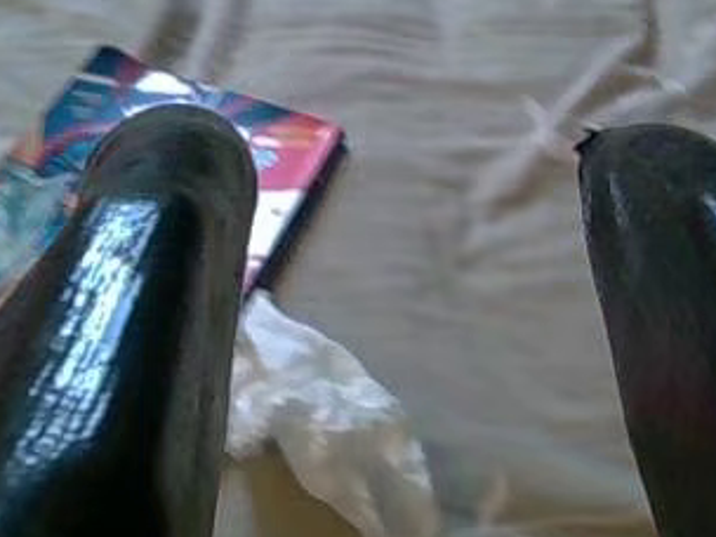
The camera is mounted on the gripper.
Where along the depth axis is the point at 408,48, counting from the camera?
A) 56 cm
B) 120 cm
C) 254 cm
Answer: A
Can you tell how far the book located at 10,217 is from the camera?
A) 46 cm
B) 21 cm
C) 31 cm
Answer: A
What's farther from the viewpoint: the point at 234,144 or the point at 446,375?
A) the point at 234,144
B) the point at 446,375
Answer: B
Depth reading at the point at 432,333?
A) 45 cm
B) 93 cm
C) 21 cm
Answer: A
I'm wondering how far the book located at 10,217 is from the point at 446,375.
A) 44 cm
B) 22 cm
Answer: B
